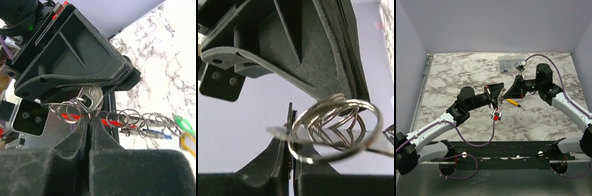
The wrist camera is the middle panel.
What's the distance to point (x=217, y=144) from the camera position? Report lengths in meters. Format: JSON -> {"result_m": 0.682}
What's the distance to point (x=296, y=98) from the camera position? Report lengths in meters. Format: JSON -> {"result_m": 0.717}
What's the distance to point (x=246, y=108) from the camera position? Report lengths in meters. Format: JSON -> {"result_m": 0.714}
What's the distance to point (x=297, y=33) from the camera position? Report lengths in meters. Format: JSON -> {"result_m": 0.118}
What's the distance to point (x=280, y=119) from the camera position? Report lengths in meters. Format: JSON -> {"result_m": 0.697}
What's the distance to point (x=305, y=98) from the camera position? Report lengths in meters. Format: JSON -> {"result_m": 0.715}
